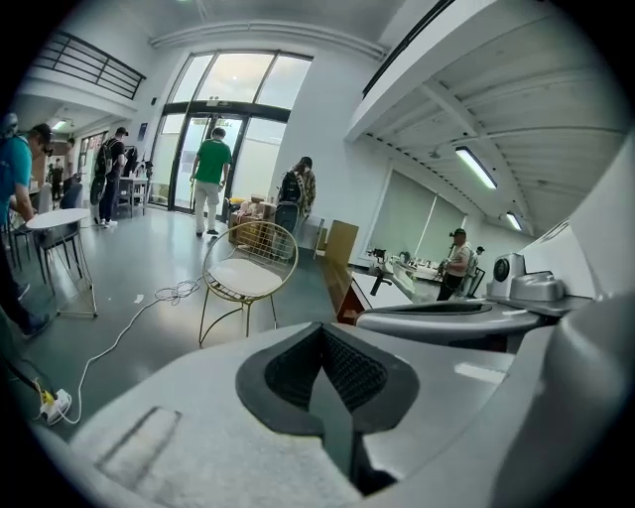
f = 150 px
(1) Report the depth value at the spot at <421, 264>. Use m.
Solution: 3.86
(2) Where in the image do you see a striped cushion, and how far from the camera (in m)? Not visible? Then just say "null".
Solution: null
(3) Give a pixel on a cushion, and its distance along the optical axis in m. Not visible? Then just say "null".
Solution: <245, 277>, 0.72 meters
